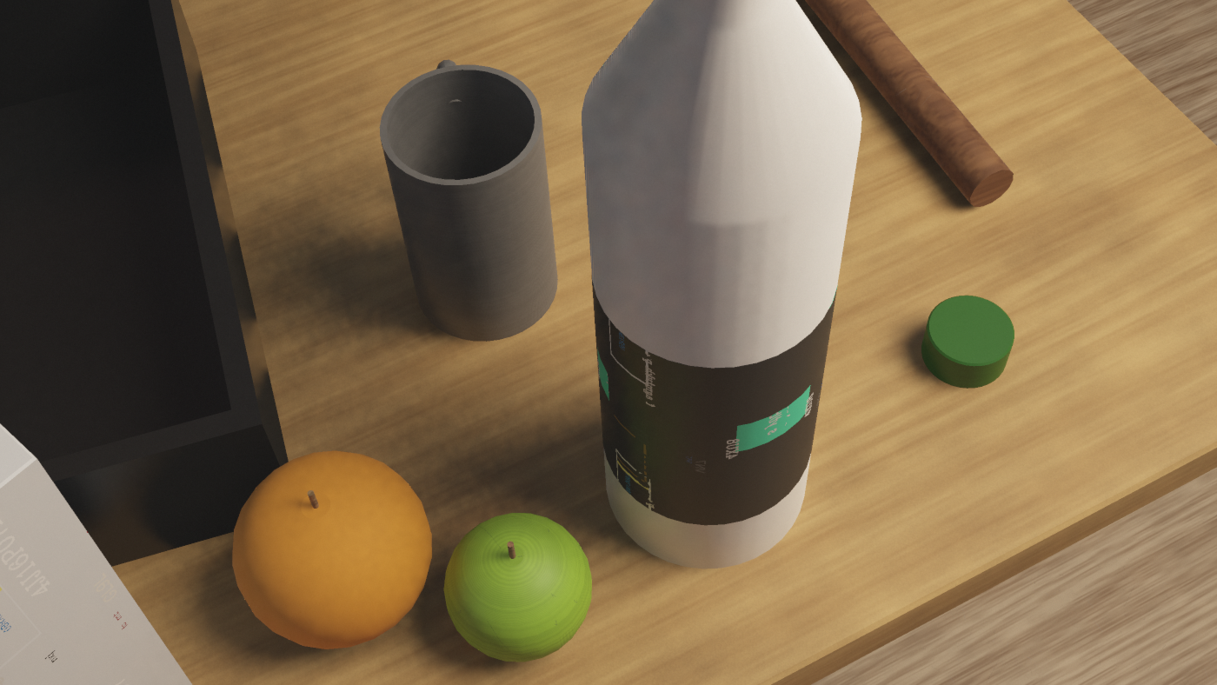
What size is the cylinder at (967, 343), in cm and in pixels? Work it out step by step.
True size ≈ 4.3 cm
Endpoints: (956, 386), (979, 297)
Apparent size = √((979 − 956)² + (386 − 297)²) = 92 px
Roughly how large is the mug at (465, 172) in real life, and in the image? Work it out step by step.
True size ≈ 13.2 cm
Endpoints: (454, 61), (482, 341)
Apparent size = √((482 − 454)² + (341 − 61)²) = 281 px
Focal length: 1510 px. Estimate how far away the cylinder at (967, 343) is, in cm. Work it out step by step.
Distance = focal length × true size / apparent size = 1510 × 4.3 / 92 = 70.6 cm
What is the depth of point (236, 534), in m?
0.595
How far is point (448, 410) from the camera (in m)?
0.690
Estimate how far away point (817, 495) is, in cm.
65.9
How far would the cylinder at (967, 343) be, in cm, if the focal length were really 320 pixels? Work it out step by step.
Distance = focal length × true size / apparent size = 320 × 4.3 / 92 = 15.0 cm
